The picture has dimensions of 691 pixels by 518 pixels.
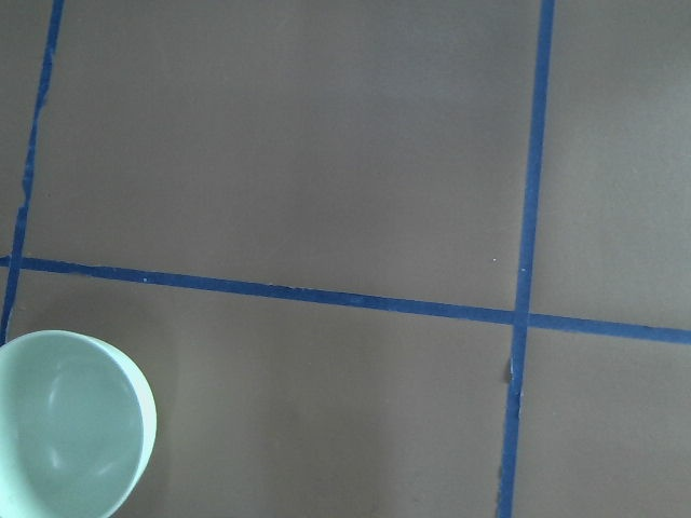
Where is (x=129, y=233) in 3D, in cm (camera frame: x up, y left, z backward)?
(1.9, 17.5, -40.0)

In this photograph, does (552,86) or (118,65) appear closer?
(552,86)

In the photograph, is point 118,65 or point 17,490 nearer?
point 17,490

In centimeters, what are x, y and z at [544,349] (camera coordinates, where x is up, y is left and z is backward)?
(-6.7, -14.4, -36.2)

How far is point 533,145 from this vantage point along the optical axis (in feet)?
1.227

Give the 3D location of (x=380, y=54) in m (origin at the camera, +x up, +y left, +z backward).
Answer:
(0.159, -0.026, -0.391)

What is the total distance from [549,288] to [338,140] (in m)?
0.193

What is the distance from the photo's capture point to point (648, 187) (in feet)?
1.194

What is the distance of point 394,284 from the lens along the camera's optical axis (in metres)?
0.377

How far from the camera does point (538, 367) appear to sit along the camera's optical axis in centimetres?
36.2

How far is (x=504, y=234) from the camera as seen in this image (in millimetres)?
371

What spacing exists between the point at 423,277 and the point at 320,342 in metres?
0.092

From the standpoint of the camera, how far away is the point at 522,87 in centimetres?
37.8

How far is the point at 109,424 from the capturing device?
0.386 metres

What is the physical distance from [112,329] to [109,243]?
0.069 meters

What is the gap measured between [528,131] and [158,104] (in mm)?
293

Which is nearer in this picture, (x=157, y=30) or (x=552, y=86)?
(x=552, y=86)

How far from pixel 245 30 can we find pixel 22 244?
25.3 centimetres

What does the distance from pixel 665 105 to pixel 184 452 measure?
1.463 feet

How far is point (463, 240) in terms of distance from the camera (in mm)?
374

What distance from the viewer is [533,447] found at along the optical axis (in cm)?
35.8
